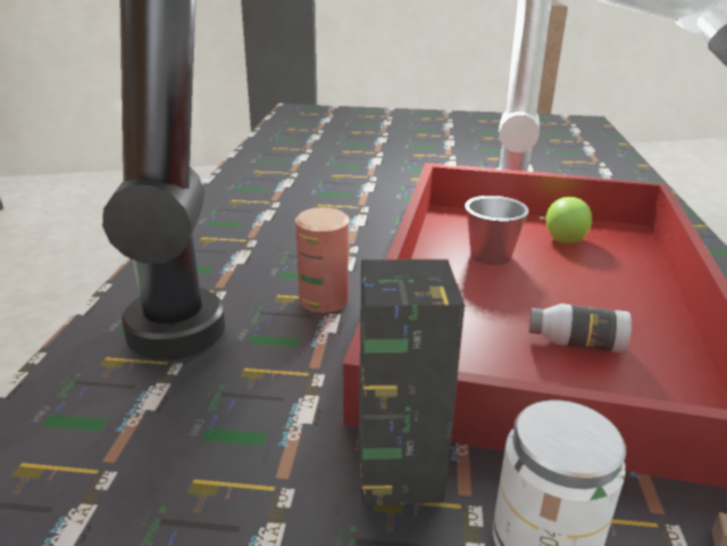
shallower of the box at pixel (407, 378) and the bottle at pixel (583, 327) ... The box.
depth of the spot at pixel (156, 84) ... 573 millimetres.
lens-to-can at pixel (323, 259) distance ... 745 millimetres.
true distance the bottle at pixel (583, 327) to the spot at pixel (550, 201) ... 412 millimetres.
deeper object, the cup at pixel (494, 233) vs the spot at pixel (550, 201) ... The spot at pixel (550, 201).
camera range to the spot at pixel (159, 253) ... 640 millimetres.
